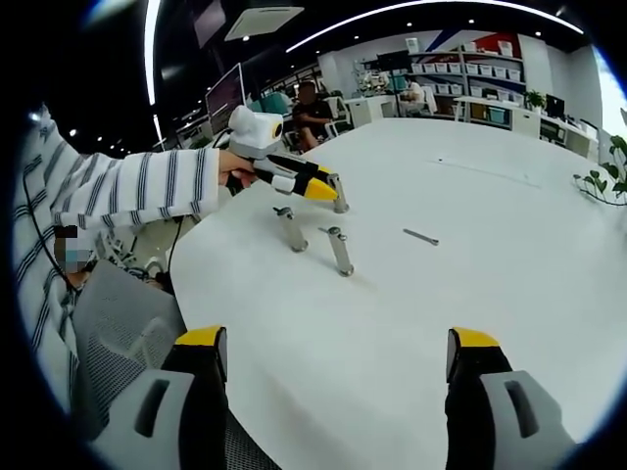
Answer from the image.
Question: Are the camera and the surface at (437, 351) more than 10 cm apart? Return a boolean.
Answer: True

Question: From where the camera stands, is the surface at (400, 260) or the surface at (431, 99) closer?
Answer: The surface at (400, 260).

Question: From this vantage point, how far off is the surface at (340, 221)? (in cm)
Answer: 32.8 cm.

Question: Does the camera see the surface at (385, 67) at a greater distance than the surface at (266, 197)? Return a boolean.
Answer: True

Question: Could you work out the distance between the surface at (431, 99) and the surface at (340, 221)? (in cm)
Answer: 457.2 cm.

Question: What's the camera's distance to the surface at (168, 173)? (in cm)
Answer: 22.7 cm.

